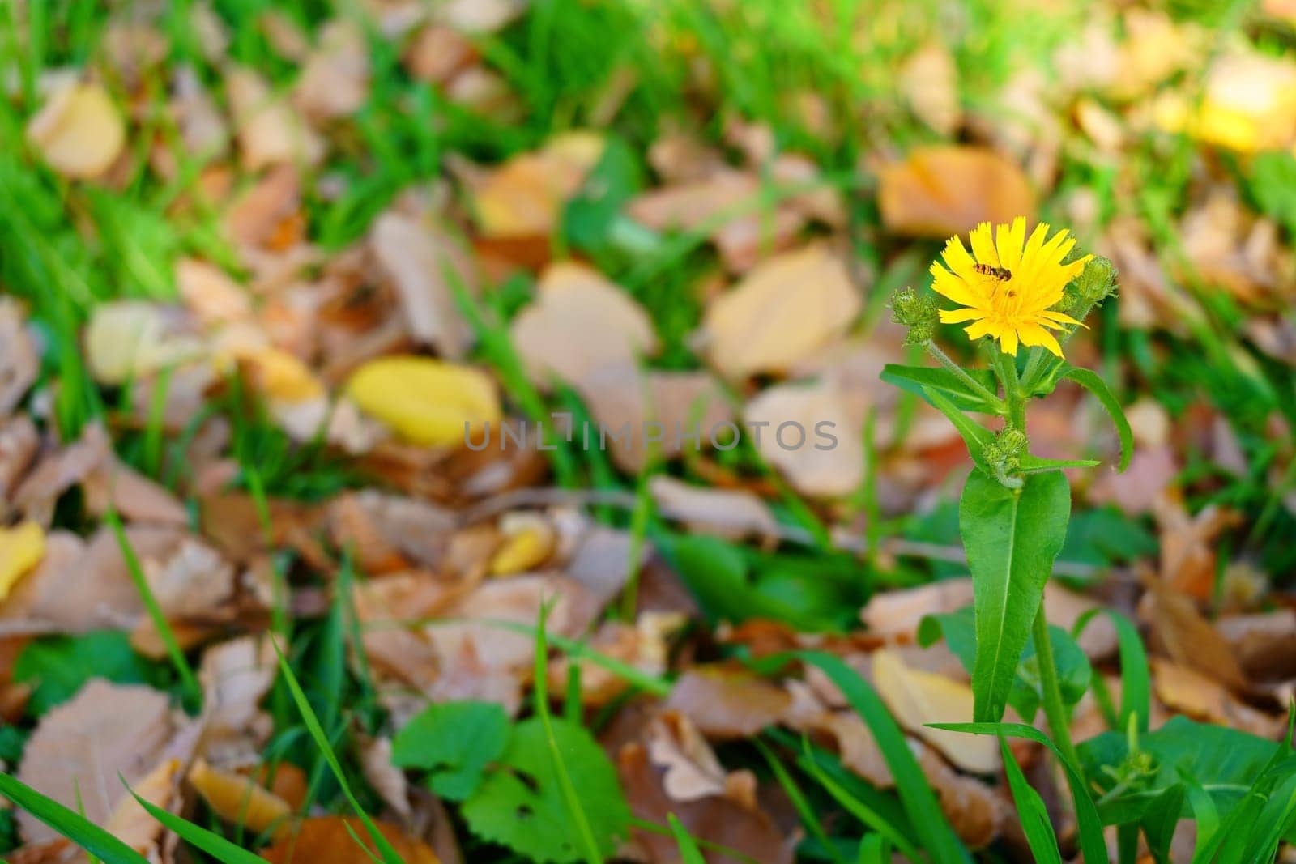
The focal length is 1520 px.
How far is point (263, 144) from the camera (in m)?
0.69
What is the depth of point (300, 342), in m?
0.61
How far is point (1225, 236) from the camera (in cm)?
64.1
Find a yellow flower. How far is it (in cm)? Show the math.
Position in the image: (1008, 284)
Opposite edges: (932, 274), (1064, 287)
Apparent span = sqrt((1064 - 932)^2 + (287 - 274)^2) = 133 px
True span: about 2.7 cm
Depth = focal length * true span / apparent span = 1520 * 2.7 / 133 = 30.9 cm
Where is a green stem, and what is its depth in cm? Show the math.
Position in the image: (1053, 689)
Opposite edges: (1040, 604), (1073, 764)
Apparent span = sqrt((1073 - 1040)^2 + (764 - 604)^2) = 163 px
True span: about 3.8 cm
Depth = focal length * true span / apparent span = 1520 * 3.8 / 163 = 35.4 cm
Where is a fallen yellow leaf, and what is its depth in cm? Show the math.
Position in the image: (952, 190)
Opposite edges: (878, 196), (1029, 187)
Apparent span = sqrt((1029 - 878)^2 + (196 - 187)^2) = 151 px
True span: about 6.4 cm
Depth = focal length * true span / apparent span = 1520 * 6.4 / 151 = 64.4 cm
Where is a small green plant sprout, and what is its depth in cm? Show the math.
Position in the image: (1008, 474)
Opposite edges: (1003, 226), (1073, 762)
Apparent span = sqrt((1073 - 1003)^2 + (762 - 226)^2) = 541 px
True span: about 11.5 cm
Depth = focal length * true span / apparent span = 1520 * 11.5 / 541 = 32.3 cm
